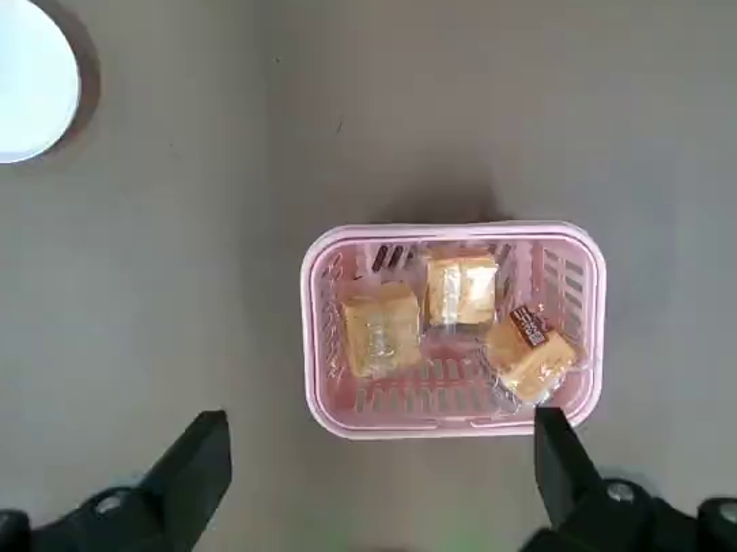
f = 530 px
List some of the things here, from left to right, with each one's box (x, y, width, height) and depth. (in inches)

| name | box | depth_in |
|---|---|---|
| pink plastic basket | [301, 222, 304, 217] | 22.4 |
| wrapped bread | [341, 281, 81, 97] | 19.2 |
| wrapped bread | [427, 247, 72, 78] | 20.5 |
| wrapped bread | [484, 306, 94, 99] | 19.7 |

